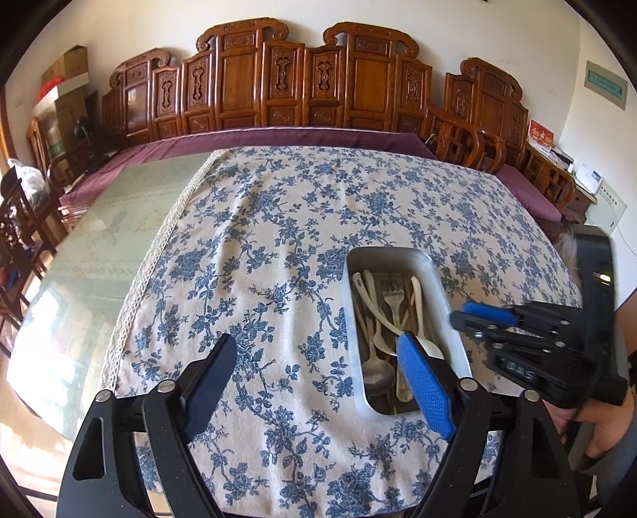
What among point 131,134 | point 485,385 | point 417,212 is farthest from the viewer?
point 131,134

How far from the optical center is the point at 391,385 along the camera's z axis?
0.729 ft

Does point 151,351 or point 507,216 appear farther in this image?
point 507,216

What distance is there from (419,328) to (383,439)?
148 millimetres

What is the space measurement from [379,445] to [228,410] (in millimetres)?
168

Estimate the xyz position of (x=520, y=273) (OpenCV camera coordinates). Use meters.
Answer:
(0.420, 0.005, 0.380)

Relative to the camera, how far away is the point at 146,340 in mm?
264

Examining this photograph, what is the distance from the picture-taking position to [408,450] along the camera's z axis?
0.658 ft

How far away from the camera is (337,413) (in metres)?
0.23

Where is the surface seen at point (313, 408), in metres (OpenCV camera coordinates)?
(-0.004, 0.145, 0.231)

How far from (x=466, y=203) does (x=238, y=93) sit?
123.4 cm

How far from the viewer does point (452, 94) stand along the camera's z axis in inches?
38.91

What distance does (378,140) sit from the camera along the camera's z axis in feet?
3.38

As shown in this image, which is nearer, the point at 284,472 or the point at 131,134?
the point at 284,472

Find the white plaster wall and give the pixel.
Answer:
(497, 36)

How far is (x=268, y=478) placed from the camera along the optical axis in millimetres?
178

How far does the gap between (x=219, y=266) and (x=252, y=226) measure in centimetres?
10.5

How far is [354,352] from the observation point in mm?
240

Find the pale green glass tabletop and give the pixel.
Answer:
[92, 247]
